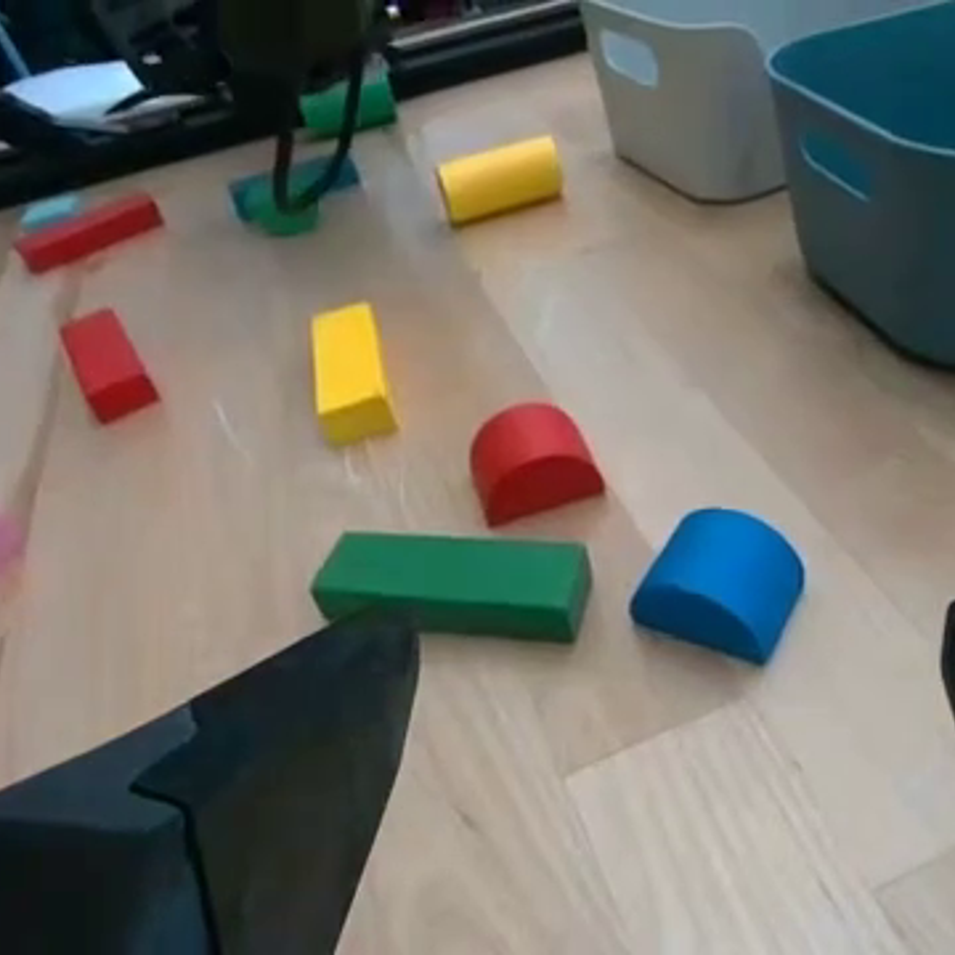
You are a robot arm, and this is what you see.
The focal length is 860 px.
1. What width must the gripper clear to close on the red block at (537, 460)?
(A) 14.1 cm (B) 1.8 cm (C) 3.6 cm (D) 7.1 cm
(C)
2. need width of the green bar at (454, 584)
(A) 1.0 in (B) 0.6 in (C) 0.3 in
(A)
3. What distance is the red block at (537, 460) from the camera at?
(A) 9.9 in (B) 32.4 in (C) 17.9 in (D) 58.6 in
(A)
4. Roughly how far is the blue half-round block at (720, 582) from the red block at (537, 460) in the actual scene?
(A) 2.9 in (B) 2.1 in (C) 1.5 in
(A)
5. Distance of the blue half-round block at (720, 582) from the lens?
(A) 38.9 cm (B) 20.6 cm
(B)
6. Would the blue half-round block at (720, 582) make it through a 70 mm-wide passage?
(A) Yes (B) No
(A)
